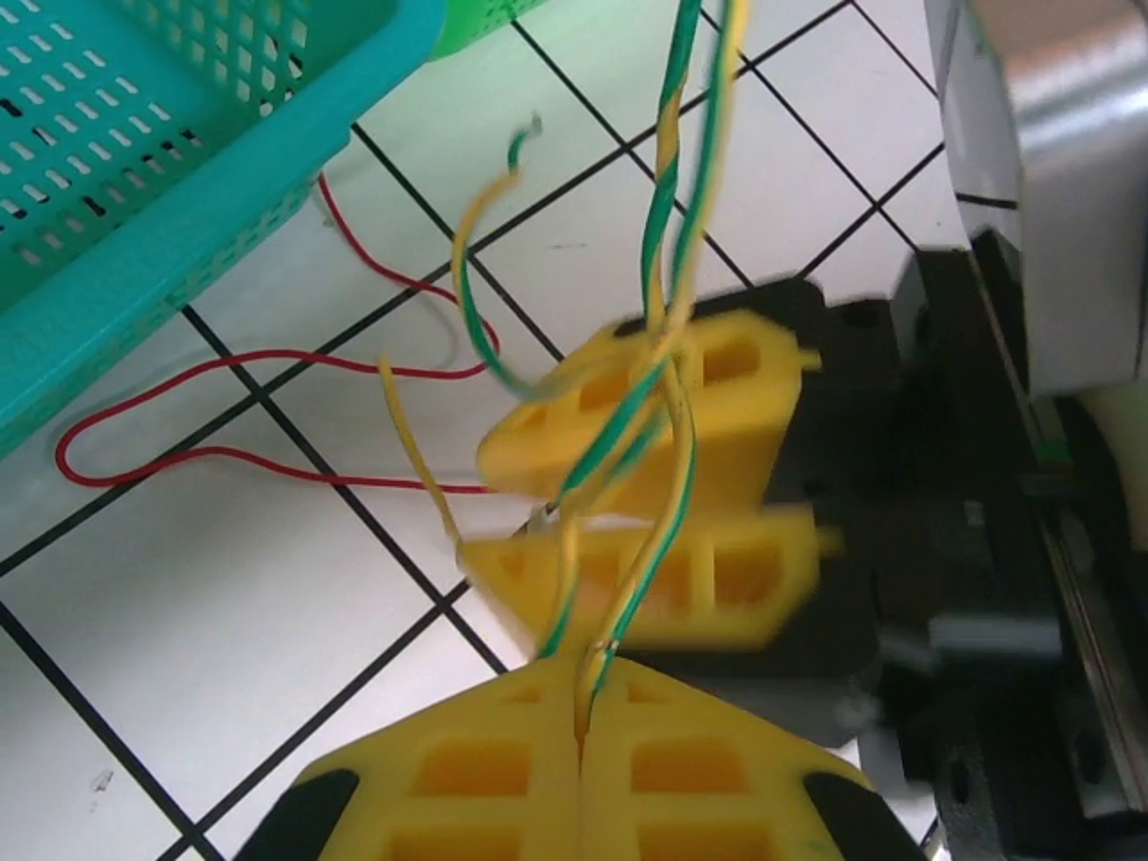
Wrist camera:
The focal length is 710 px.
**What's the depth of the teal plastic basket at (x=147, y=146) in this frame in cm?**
roughly 26.2cm

